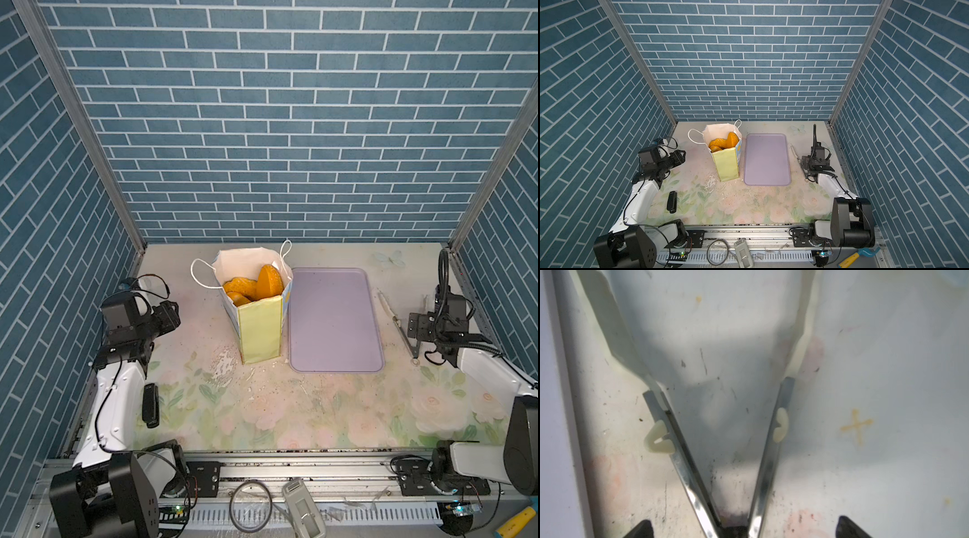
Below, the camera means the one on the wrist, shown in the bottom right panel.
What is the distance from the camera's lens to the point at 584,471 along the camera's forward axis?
0.123 metres

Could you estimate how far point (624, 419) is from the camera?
0.427 feet

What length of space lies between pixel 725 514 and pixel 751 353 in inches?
4.55

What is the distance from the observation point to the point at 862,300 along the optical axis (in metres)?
0.159

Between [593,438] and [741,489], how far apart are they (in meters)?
0.113

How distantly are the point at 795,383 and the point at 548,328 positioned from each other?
0.180 metres

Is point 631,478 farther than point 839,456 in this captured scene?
No

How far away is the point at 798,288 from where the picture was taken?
153mm

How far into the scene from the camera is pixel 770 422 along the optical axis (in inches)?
5.64

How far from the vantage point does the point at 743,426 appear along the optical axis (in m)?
0.141

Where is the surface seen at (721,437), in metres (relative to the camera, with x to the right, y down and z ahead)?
(-0.025, 0.024, 0.138)

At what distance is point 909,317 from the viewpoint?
0.163 meters

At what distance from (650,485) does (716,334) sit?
0.382 ft

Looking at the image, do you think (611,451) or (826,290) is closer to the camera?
(611,451)

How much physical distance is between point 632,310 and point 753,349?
0.092 m

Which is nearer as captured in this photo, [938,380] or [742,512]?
[742,512]

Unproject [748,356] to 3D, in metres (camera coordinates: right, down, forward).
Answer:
(-0.005, -0.033, 0.145)

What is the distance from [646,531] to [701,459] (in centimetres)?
5.9

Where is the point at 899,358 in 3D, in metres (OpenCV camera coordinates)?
(0.114, -0.033, 0.160)

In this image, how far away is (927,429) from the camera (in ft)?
0.522

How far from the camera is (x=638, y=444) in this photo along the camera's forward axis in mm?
130
